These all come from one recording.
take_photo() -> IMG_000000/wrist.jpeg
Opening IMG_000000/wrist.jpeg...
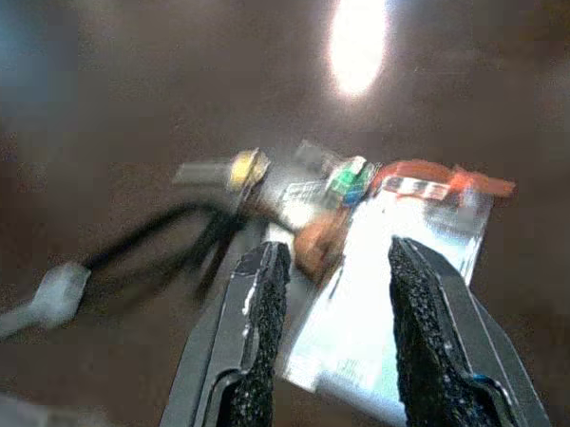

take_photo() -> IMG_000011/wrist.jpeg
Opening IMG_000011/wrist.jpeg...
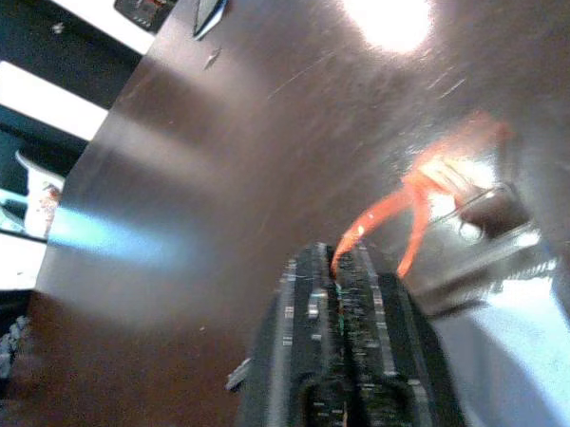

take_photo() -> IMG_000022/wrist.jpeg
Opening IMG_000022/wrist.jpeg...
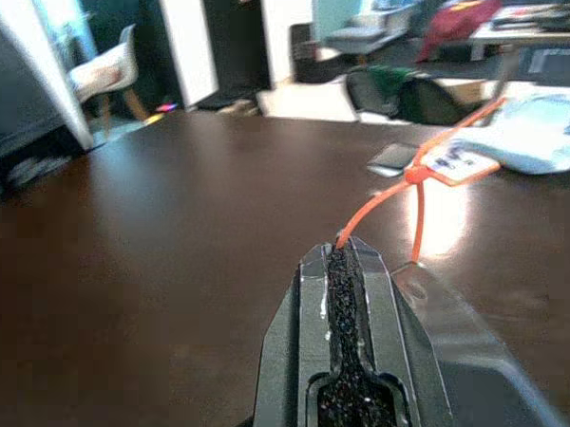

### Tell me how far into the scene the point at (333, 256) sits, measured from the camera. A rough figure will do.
10 cm.

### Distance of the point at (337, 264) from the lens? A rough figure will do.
9 cm.

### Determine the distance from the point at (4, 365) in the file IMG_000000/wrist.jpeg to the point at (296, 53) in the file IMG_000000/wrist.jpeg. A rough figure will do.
23 cm.

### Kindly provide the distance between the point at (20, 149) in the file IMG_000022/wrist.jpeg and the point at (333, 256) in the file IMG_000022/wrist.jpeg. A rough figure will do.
71 cm.

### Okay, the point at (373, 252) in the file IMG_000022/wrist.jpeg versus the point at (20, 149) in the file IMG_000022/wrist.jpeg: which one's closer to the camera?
The point at (373, 252) in the file IMG_000022/wrist.jpeg.

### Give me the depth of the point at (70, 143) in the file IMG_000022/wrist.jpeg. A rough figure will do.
71 cm.

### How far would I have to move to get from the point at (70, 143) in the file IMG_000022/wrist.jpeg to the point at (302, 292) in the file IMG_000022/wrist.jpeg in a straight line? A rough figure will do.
76 cm.

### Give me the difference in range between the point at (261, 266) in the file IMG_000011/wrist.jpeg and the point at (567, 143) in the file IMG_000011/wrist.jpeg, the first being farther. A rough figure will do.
8 cm.

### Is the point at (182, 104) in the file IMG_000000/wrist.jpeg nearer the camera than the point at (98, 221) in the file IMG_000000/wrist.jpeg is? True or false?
False.

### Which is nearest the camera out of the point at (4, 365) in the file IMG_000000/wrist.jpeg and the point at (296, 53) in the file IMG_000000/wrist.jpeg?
The point at (4, 365) in the file IMG_000000/wrist.jpeg.

